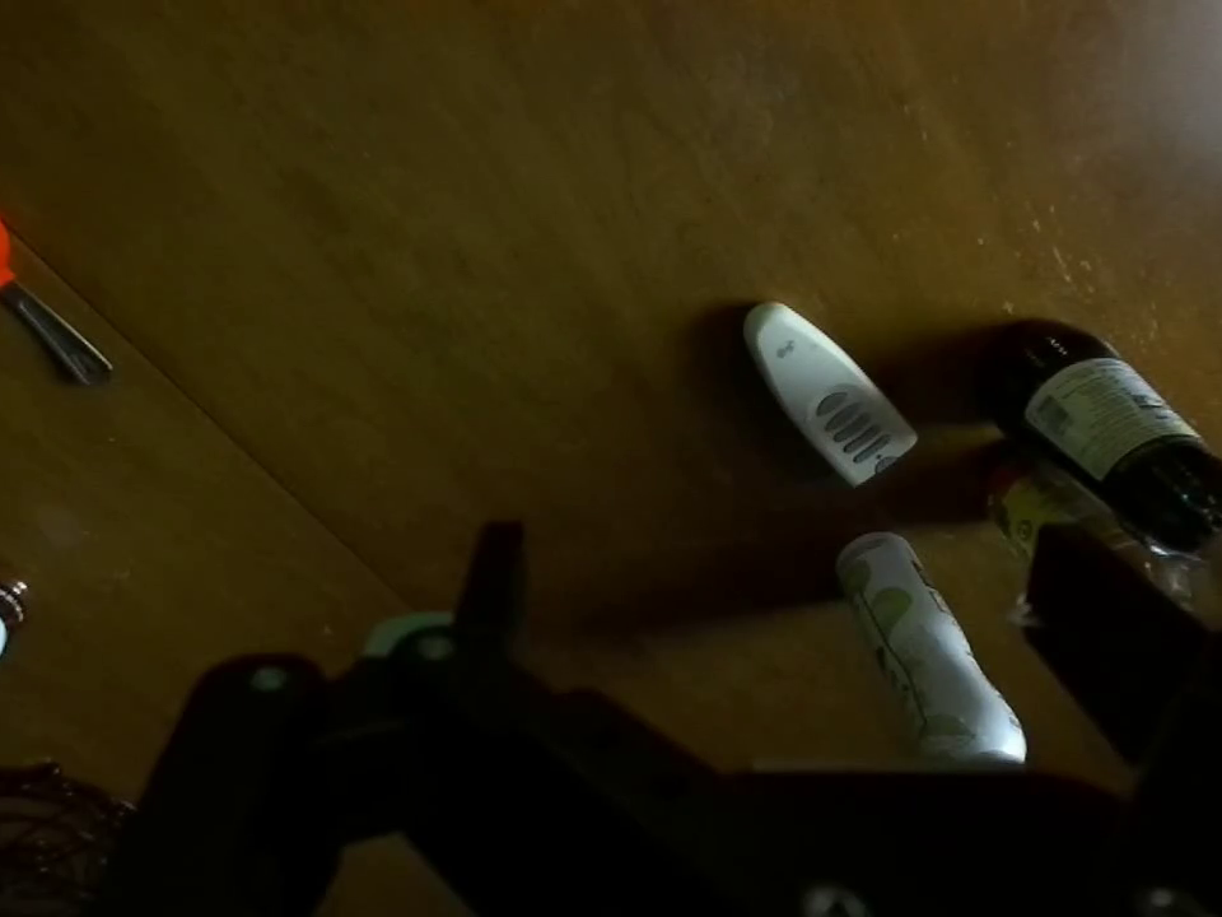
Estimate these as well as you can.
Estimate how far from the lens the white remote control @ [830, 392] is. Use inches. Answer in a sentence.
The depth of the white remote control @ [830, 392] is 21.1 inches.
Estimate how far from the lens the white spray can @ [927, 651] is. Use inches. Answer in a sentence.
The depth of the white spray can @ [927, 651] is 20.7 inches.
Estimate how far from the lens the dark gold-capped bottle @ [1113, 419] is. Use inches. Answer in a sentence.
The depth of the dark gold-capped bottle @ [1113, 419] is 17.9 inches.
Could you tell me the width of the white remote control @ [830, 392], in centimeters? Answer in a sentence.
For the white remote control @ [830, 392], the width is 4.8 centimeters.
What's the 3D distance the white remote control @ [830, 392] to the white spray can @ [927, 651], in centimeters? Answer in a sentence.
The estimated distance from the white spray can @ [927, 651] to the white remote control @ [830, 392] is 15.5 centimeters.
